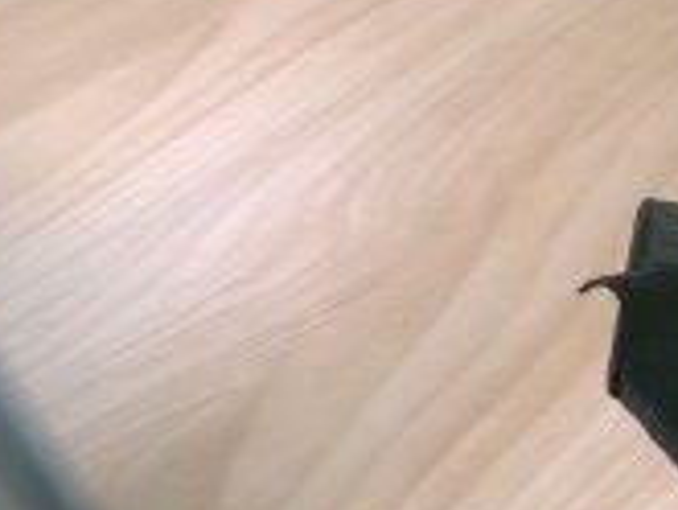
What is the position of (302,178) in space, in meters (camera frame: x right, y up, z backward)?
(-0.011, 0.022, -0.255)

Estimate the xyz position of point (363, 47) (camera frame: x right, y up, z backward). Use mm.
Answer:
(7, 65, -284)

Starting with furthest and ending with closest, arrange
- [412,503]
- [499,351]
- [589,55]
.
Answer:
[589,55] > [499,351] > [412,503]

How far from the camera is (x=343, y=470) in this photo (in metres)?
0.218

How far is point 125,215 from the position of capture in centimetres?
23.7

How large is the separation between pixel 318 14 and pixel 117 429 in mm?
149

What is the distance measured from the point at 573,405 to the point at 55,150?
0.508 feet

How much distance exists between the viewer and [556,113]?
287mm

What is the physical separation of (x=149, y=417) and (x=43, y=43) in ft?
0.393

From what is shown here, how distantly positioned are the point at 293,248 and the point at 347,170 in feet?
0.103

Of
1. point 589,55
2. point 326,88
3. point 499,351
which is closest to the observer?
point 499,351

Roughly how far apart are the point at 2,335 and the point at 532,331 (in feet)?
0.456

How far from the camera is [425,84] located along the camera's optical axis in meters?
0.282

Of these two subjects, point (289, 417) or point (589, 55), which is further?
point (589, 55)

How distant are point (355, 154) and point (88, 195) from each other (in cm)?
7.8

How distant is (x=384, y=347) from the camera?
0.774 feet

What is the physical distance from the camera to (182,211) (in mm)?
241

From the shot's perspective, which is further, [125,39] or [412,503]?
[125,39]

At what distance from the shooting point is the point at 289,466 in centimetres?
21.5

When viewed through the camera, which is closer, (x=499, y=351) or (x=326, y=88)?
(x=499, y=351)

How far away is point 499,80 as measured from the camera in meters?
0.289

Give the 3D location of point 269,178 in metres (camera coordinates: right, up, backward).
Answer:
(-0.020, 0.021, -0.253)

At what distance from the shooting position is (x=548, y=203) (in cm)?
27.0
